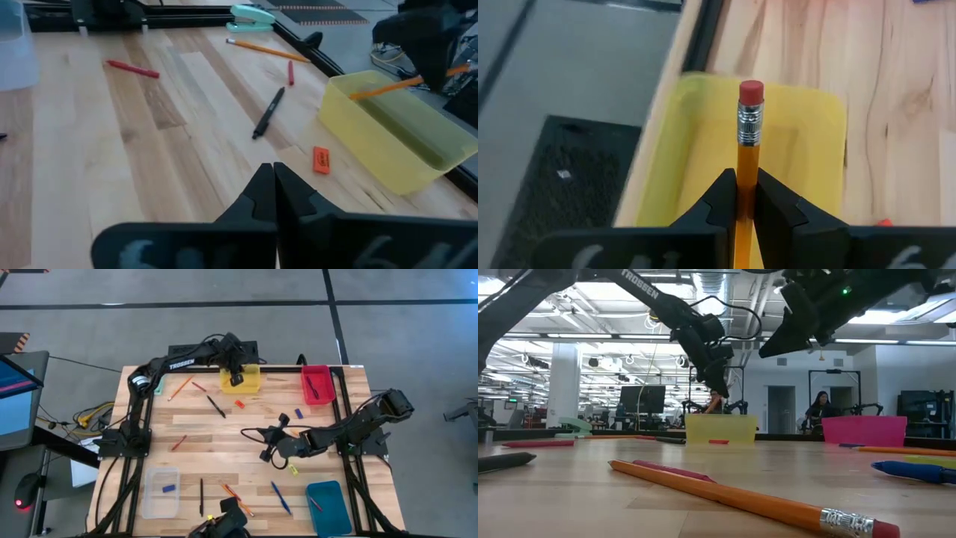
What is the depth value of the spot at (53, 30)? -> ~42.2 cm.
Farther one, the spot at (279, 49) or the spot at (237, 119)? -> The spot at (279, 49).
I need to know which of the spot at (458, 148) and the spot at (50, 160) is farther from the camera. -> The spot at (458, 148).
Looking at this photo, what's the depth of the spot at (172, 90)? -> ~37.7 cm.
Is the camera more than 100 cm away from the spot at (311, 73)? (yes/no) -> No.
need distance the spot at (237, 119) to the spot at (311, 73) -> ~23.0 cm.
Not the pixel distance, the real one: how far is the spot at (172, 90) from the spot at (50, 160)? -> ~18.3 cm.
